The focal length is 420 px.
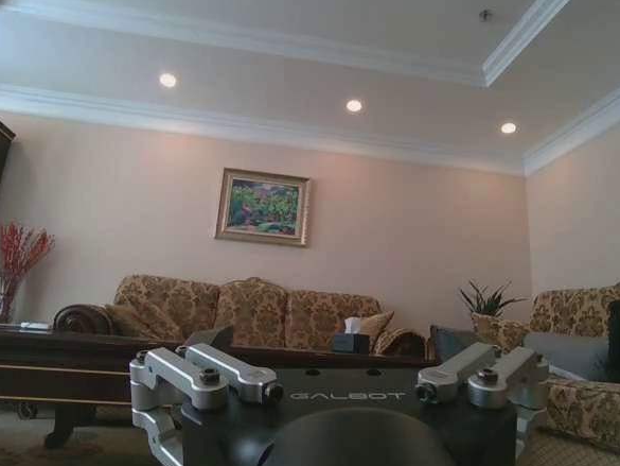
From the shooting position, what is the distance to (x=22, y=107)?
3.53 meters

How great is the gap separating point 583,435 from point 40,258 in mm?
3565

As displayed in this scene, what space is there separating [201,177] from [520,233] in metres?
3.01

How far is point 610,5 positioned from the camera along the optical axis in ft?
7.59

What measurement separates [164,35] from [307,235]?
1849 mm

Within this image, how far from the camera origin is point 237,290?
3165mm

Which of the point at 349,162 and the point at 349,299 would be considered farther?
the point at 349,162

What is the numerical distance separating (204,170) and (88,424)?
212.7 cm

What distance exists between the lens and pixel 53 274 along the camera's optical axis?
3235 millimetres

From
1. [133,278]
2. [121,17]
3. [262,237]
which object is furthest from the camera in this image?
[262,237]

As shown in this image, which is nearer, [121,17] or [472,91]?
[121,17]

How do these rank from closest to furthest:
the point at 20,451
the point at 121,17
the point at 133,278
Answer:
the point at 20,451, the point at 121,17, the point at 133,278

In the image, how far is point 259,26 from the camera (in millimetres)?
2816

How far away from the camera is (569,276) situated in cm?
336.0

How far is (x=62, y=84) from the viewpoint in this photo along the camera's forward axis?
3460 mm

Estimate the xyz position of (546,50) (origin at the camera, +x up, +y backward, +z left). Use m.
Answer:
(1.191, -2.679, -1.542)

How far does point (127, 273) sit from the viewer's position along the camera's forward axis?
332.1 cm

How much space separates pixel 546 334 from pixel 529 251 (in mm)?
2084

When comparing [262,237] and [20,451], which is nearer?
[20,451]

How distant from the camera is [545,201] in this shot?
12.409ft

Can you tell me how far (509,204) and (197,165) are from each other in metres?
2.95

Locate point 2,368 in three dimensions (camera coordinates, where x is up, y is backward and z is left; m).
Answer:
(-0.414, -1.250, 0.936)

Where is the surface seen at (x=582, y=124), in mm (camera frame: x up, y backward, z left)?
(898, -3398, -2261)
